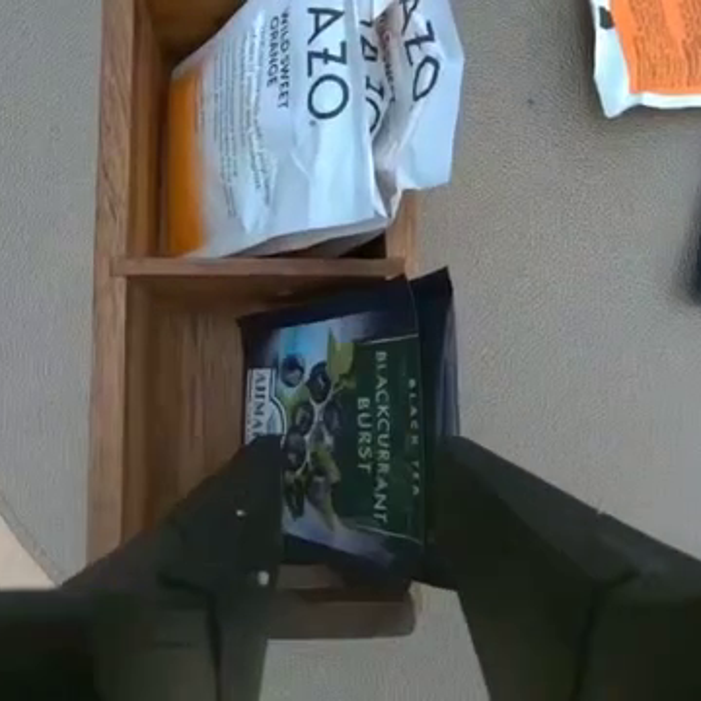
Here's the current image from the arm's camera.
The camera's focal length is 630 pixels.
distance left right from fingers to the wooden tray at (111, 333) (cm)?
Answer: 5.7 cm left
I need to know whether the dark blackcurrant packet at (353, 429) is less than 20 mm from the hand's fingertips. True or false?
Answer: false
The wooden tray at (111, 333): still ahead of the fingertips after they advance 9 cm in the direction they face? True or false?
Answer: false
